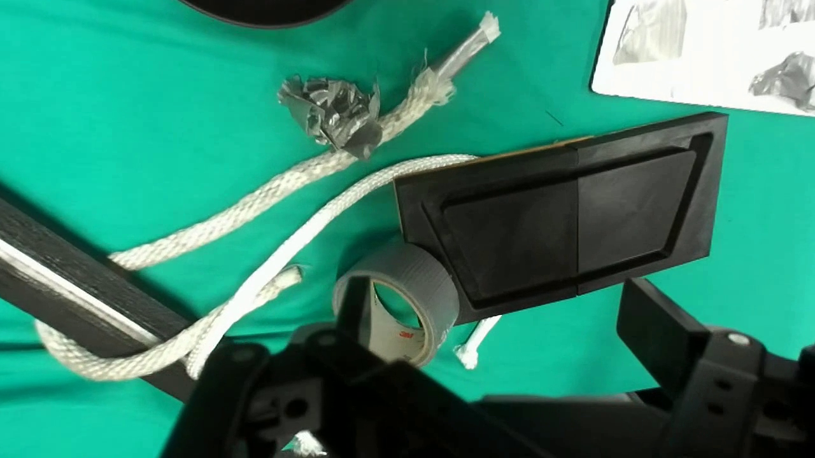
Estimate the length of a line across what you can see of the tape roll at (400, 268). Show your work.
Actual span ≈ 8.9 cm
Edge pixels: (360, 261), (441, 343)
Apparent span = sqrt((441 - 360)^2 + (343 - 261)^2) = 115 px
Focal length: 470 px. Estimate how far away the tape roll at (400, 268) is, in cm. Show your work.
Distance from the camera = focal length * actual span / apparent span = 470 * 8.9 / 115 = 36.4 cm
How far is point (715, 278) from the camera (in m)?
0.501
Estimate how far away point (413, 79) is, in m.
0.364
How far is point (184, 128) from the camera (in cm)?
35.0
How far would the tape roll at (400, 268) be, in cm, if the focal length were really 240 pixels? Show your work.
Distance from the camera = focal length * actual span / apparent span = 240 * 8.9 / 115 = 18.6 cm
